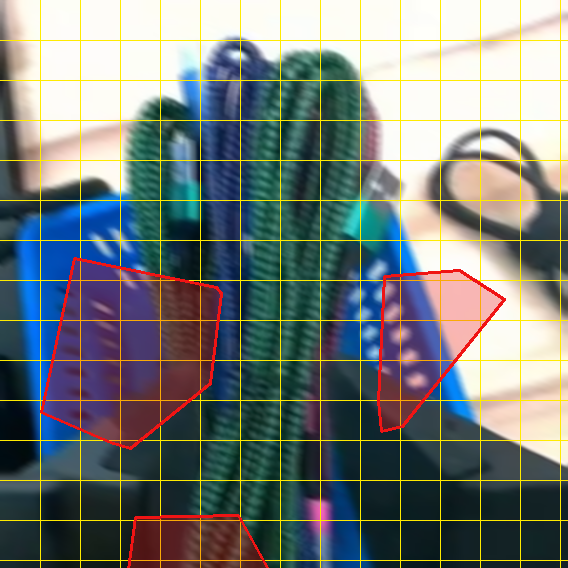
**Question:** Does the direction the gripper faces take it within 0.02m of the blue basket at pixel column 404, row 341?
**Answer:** Nope.

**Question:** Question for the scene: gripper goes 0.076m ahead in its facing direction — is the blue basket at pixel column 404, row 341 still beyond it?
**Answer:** Nope.

